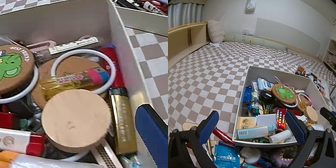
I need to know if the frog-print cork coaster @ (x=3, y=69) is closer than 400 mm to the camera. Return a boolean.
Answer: true
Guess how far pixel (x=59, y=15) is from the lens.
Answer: The distance from the camera to pixel (x=59, y=15) is 269 mm.
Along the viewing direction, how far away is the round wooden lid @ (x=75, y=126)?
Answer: Measured from the camera, the round wooden lid @ (x=75, y=126) is 171 mm away.
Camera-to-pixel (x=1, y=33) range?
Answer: The image puts pixel (x=1, y=33) at a depth of 283 mm.
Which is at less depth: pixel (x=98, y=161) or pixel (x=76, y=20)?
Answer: From the camera's viewpoint, the closer of pixel (x=98, y=161) and pixel (x=76, y=20) is pixel (x=98, y=161).
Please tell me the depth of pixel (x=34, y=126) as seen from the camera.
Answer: Relative to the camera, pixel (x=34, y=126) sits at a depth of 197 mm.
